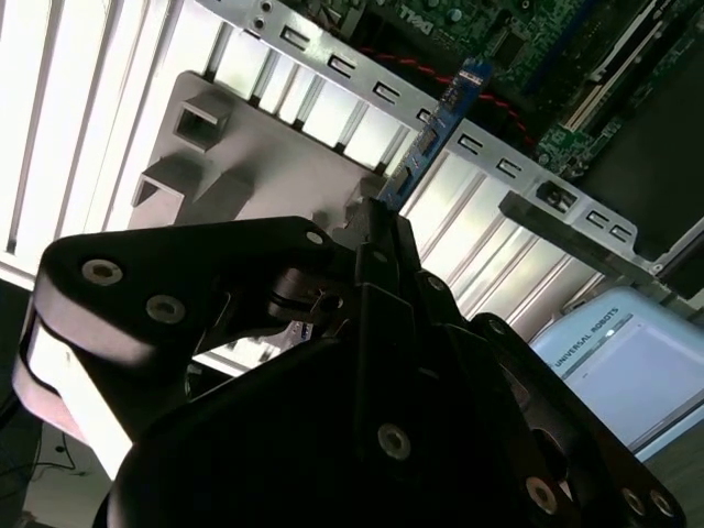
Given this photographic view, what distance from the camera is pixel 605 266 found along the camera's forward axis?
0.26 m

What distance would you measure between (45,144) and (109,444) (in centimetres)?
40.6

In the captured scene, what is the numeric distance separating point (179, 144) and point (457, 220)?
0.821 feet

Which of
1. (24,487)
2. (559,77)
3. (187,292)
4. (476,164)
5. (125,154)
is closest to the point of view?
(187,292)

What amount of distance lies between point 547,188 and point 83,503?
2223 millimetres

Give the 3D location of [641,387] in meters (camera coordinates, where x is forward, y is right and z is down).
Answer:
(0.455, 0.307, 0.134)

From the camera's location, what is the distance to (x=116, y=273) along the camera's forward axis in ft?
0.25

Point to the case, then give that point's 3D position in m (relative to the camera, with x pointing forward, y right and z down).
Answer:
[495, 165], at (0.200, 0.067, -0.044)

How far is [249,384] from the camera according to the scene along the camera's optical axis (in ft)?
0.24

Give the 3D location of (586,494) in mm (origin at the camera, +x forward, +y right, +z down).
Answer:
(88, 48, 48)

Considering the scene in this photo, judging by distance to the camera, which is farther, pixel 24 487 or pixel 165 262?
pixel 24 487

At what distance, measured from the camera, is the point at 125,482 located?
0.05m

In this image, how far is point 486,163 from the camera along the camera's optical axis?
0.20m

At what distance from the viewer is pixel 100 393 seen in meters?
0.07

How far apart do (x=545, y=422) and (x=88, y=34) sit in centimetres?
40.0

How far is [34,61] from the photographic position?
1.127 ft

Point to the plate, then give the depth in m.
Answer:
(276,165), 0.373 m

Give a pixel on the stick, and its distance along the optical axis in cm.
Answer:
(446, 116), 16.2 cm

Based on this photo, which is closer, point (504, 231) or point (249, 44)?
point (249, 44)

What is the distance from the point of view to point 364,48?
7.54 inches
